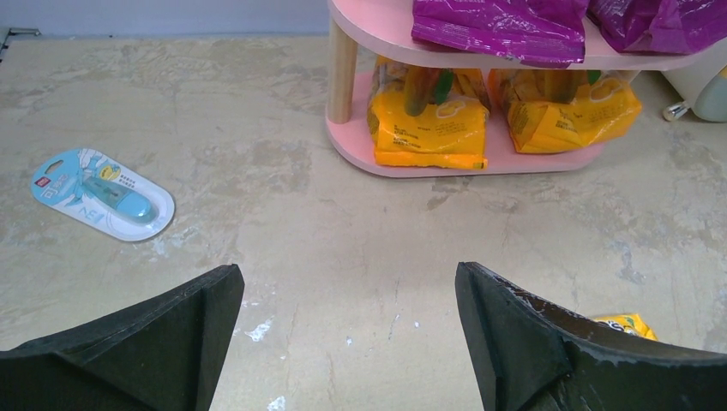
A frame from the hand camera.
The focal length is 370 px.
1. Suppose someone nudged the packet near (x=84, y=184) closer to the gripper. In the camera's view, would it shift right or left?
Right
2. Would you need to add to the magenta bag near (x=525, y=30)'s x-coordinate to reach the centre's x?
No
